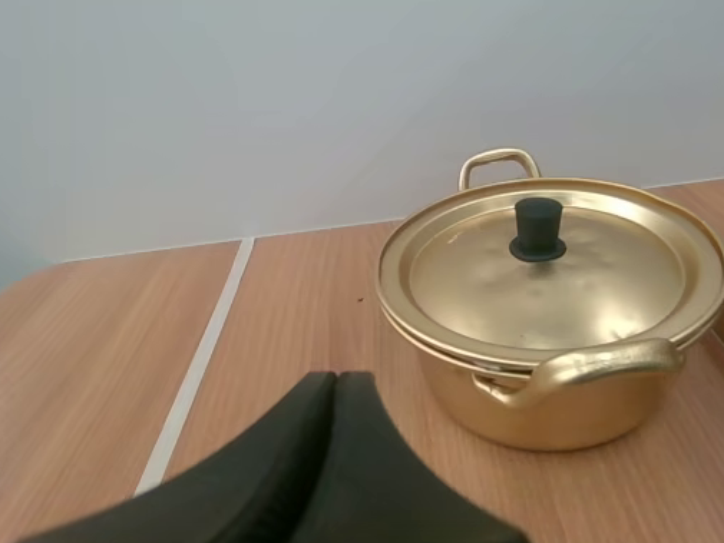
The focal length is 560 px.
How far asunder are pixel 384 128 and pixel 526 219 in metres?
0.221

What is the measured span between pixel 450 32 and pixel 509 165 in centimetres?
12.0

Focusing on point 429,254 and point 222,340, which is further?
point 222,340

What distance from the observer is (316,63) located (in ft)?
1.399

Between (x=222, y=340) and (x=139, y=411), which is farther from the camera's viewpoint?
(x=222, y=340)

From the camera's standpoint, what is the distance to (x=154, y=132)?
46.3 centimetres

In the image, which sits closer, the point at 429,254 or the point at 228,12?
the point at 429,254

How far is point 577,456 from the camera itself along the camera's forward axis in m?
0.259

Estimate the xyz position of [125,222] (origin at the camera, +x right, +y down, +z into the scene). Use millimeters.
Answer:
(-210, -44, 510)

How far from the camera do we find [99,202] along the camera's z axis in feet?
1.639

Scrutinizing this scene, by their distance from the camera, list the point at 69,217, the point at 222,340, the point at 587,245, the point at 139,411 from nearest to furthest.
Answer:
the point at 587,245
the point at 139,411
the point at 222,340
the point at 69,217

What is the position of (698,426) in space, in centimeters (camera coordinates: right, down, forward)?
(16.3, 7.5, 26.0)

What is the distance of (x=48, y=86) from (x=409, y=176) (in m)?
0.294

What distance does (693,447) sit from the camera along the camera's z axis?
25.1 centimetres

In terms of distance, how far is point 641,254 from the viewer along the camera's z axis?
0.266 m

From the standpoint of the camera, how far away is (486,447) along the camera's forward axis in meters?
0.273

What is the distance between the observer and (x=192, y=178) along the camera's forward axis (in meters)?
0.483

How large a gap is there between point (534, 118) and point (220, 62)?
25.1 centimetres

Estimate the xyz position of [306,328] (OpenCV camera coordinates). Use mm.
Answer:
(-37, 39, 382)

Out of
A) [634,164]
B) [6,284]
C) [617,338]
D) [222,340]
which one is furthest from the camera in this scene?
[6,284]

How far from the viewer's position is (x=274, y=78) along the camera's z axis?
0.434 meters

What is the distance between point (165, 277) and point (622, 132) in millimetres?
398
